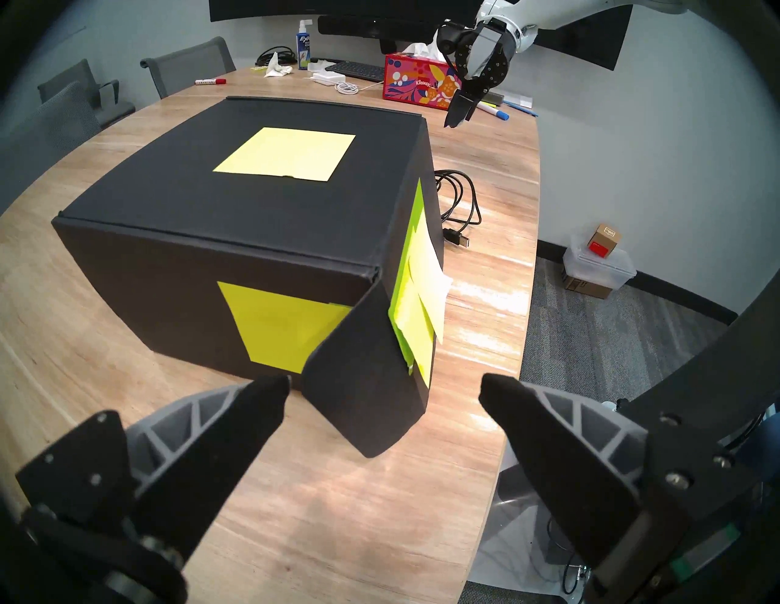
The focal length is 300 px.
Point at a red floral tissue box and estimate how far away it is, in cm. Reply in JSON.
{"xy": [415, 80], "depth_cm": 74.8}
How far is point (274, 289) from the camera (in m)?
0.145
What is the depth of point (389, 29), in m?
0.925
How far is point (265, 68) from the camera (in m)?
1.047
